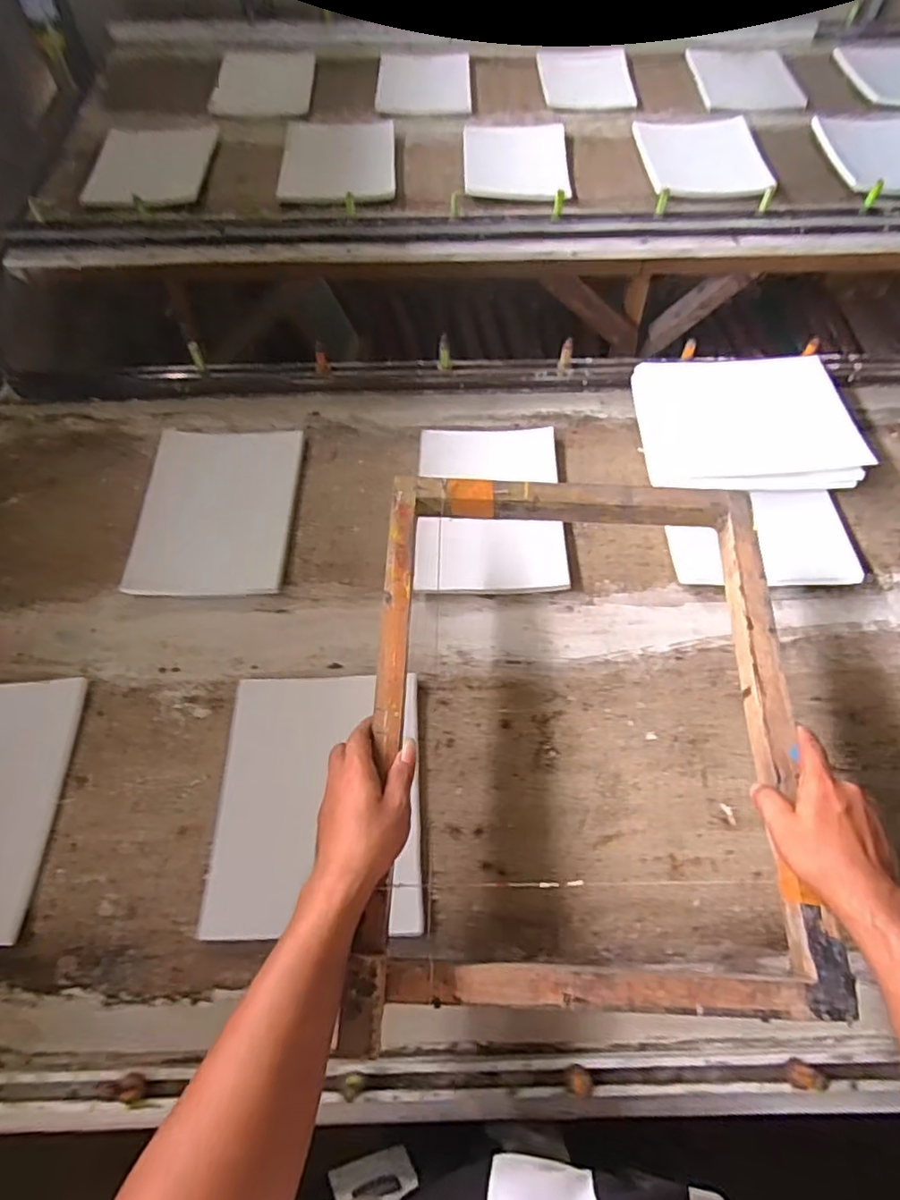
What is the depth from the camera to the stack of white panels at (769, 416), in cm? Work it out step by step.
Edge pixels: (639, 433), (857, 425)
True size across the view: about 31.6 cm
Size in the image = sqrt((857 - 639)^2 + (433 - 425)^2) = 218 px
Focal length: about 610 px
Distance from the camera = focal length * true size / size in the image = 610 * 31.6 / 218 = 88.4 cm
